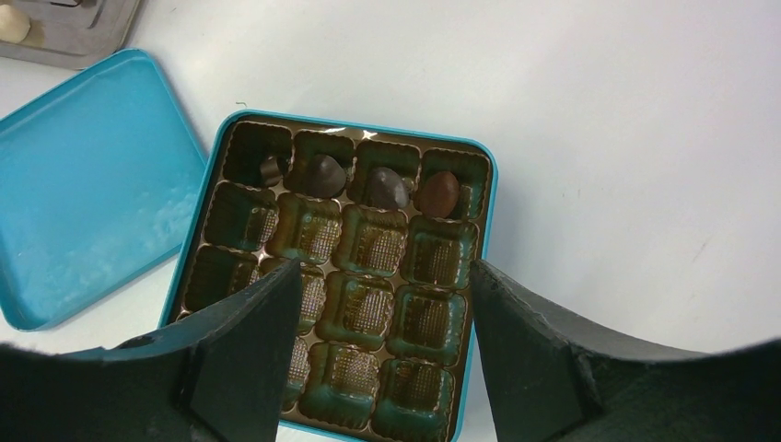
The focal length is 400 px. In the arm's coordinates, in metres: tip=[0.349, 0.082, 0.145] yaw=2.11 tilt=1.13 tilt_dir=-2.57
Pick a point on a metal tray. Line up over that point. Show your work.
Metal tray: pixel (79, 28)
Spot straight below the gripper: (399, 290)
Gap right in the image ≈ -0.293 m
Gap up in the image ≈ 0.241 m
Image right, in the arm's axes = (cos(yaw), sin(yaw)) = (cos(2.11), sin(2.11)) = (-0.513, 0.858)
Image up, in the arm's axes = (-sin(yaw), cos(yaw)) = (-0.858, -0.513)
Move = gap right × image right + gap up × image up = -0.293 × (-0.513, 0.858) + 0.241 × (-0.858, -0.513) = (-0.056, -0.375) m
Target = tip + move = (0.349, 0.082) + (-0.056, -0.375) = (0.293, -0.293) m
Distance to move = √((-0.056)² + (-0.375)²) = 0.379 m
Lined up before moving (within 0.02 m)? 0.379 ≥ 0.02, so no
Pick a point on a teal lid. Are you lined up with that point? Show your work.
Teal lid: pixel (101, 157)
Spot straight below the gripper: (399, 290)
Gap right in the image ≈ -0.247 m
Gap up in the image ≈ 0.113 m
Image right, in the arm's axes = (cos(yaw), sin(yaw)) = (cos(2.11), sin(2.11)) = (-0.513, 0.858)
Image up, in the arm's axes = (-sin(yaw), cos(yaw)) = (-0.858, -0.513)
Move = gap right × image right + gap up × image up = -0.247 × (-0.513, 0.858) + 0.113 × (-0.858, -0.513) = (0.030, -0.270) m
Target = tip + move = (0.349, 0.082) + (0.030, -0.270) = (0.379, -0.188) m
Distance to move = √(0.030² + (-0.270)²) = 0.272 m
Lined up (within 0.02 m)? 0.272 ≥ 0.02, so no
